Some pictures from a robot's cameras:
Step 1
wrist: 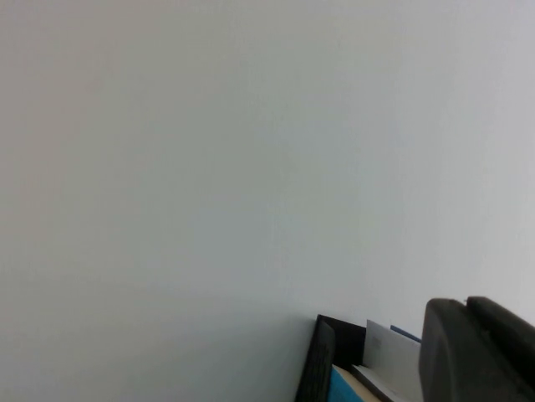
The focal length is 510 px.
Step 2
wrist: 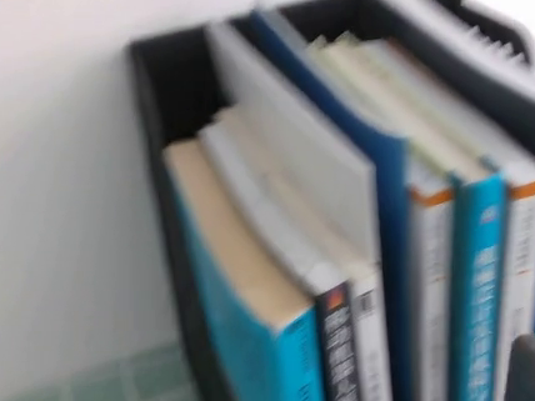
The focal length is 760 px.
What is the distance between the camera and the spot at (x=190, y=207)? 16.0 inches, roughly.
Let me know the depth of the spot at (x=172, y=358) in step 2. 26.1 inches, roughly.
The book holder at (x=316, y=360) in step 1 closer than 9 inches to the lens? nope
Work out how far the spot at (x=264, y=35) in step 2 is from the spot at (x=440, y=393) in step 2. About 9.6 inches apart.
